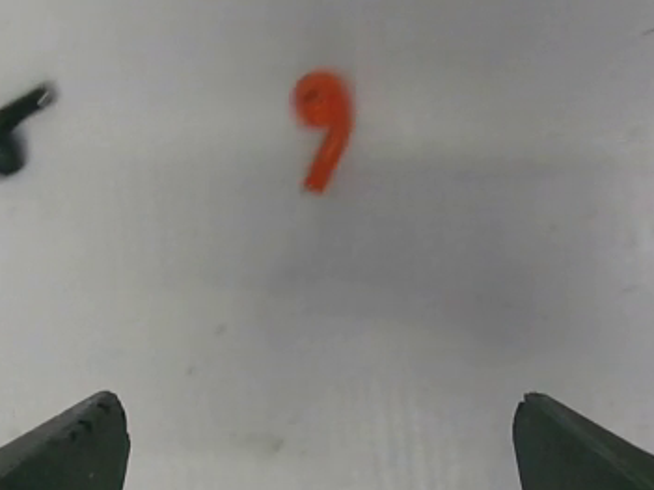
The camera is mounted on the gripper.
the surface at (552, 163) depth from viewpoint:
19.2cm
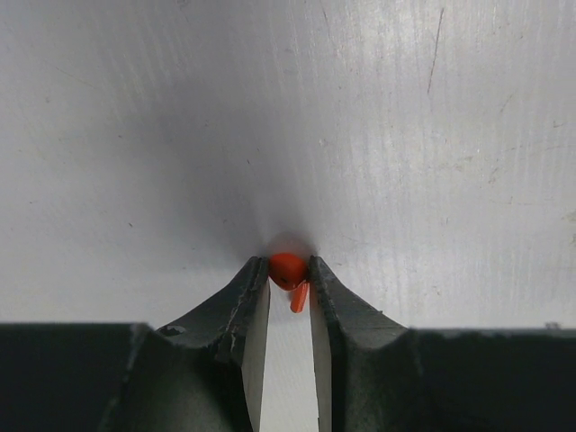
the surface at (225, 47) depth from viewpoint:
10.7cm
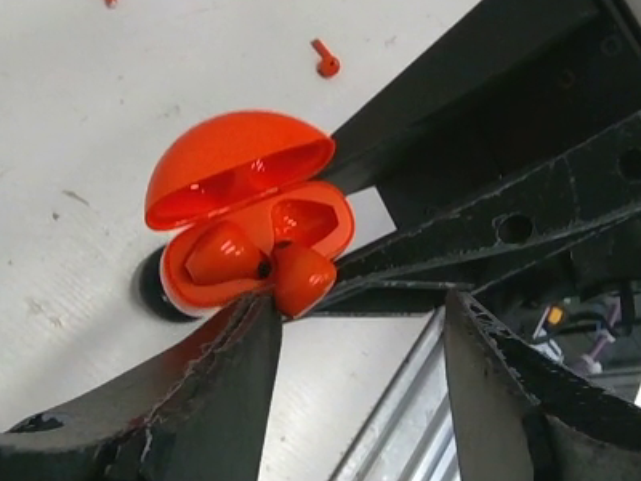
the surface at (351, 85) depth from viewpoint:
49.6cm
